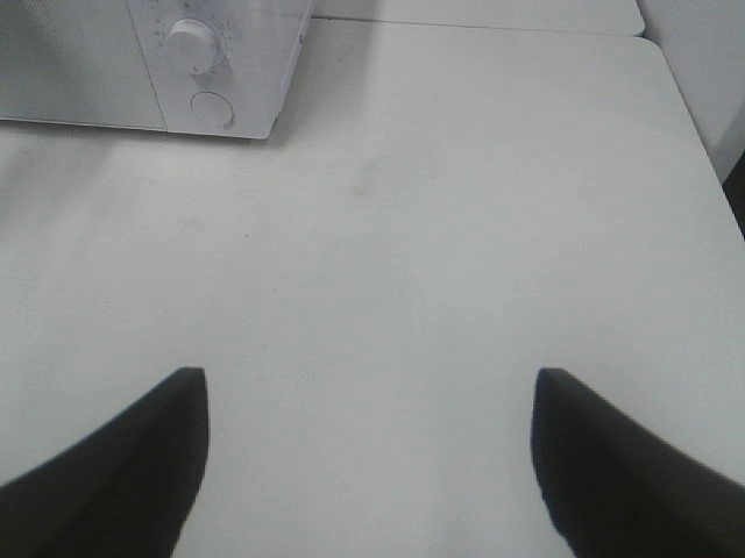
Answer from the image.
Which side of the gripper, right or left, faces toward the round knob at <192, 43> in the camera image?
Left.

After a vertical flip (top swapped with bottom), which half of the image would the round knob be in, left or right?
Left.

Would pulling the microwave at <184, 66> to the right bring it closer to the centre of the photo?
Yes.

